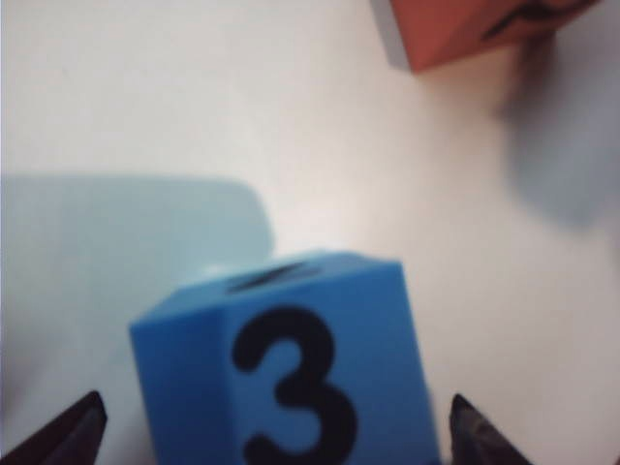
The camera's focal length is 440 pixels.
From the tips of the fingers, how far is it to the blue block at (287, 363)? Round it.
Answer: approximately 0.02m
